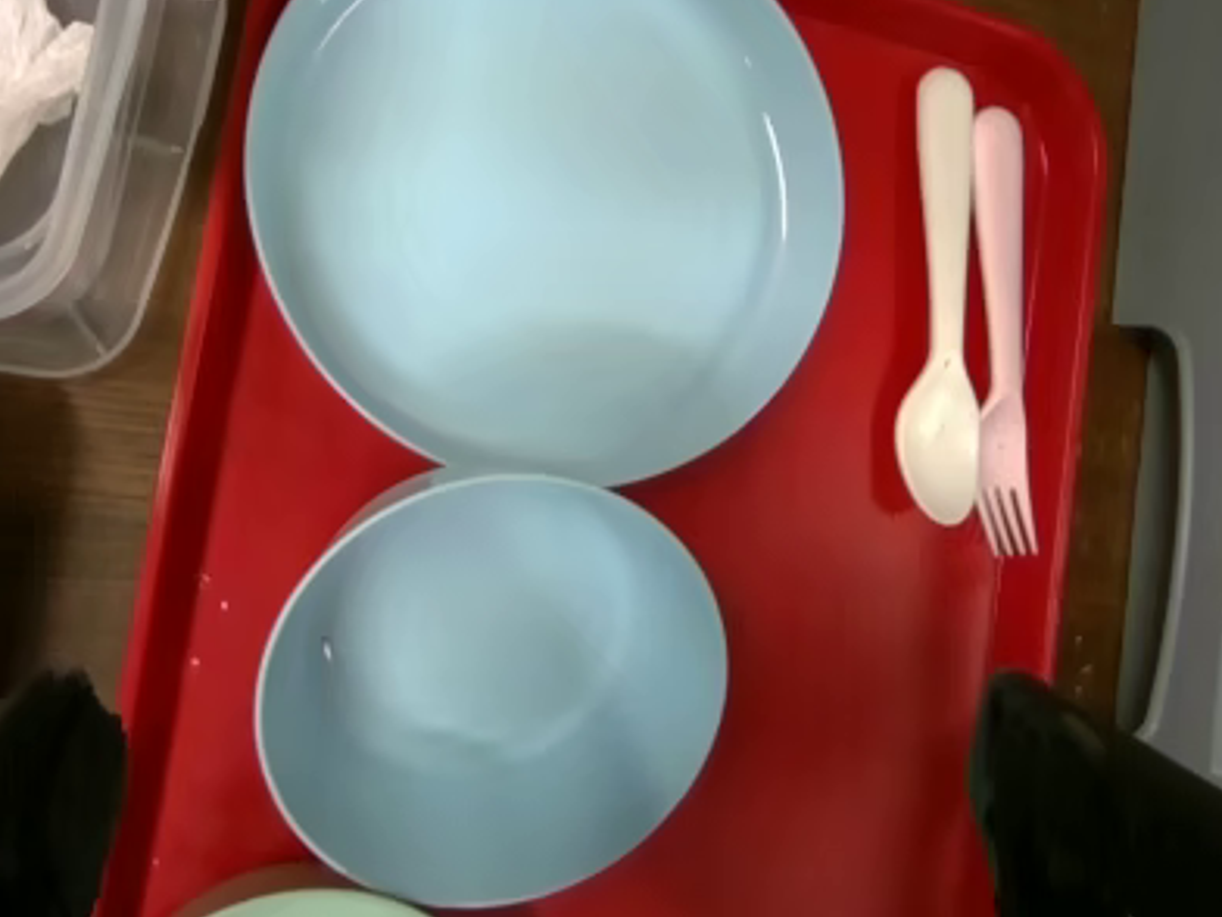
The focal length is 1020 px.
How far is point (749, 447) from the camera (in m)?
0.335
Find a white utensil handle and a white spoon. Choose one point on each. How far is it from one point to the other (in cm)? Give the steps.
White utensil handle: at (942, 85), depth ≈ 35.3 cm
White spoon: at (936, 438), depth ≈ 34.4 cm
Difference in the image plane ≈ 12.3 cm
Depth difference = 35.3 - 34.4 = 0.9 cm
Total distance = √(difference in the image plane² + depth difference²) = √(12.3² + 0.9²) = 12.3 cm
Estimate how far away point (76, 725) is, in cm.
8.8
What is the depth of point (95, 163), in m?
0.192
